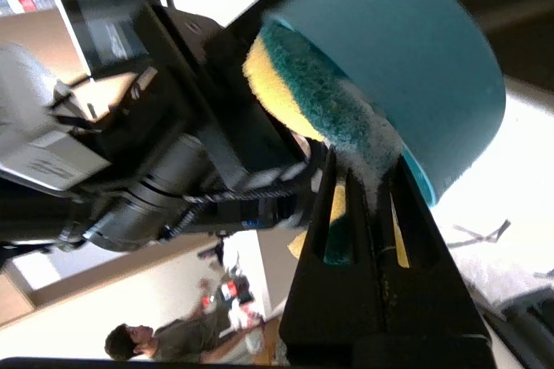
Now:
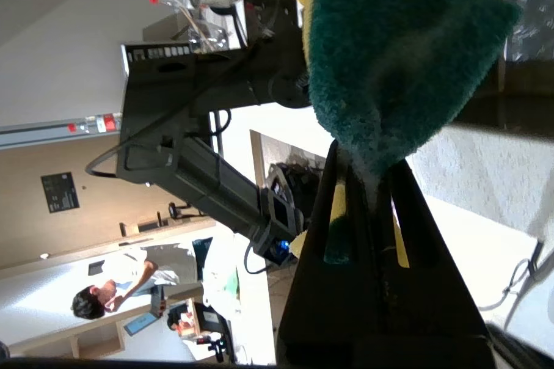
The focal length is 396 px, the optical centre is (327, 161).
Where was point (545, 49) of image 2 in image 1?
out of view
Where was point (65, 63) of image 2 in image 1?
out of view
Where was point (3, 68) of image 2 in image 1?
out of view
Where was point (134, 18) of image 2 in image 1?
out of view
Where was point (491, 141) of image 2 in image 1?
out of view
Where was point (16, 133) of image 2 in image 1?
out of view
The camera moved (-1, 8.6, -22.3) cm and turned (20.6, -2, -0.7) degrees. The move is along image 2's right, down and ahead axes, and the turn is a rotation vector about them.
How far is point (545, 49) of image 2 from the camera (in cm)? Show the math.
Same point in image 1: out of view, so can't triangulate
Depth ≈ 55.5 cm
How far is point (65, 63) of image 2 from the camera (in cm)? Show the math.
Same point in image 1: out of view, so can't triangulate
Depth ≈ 131.9 cm
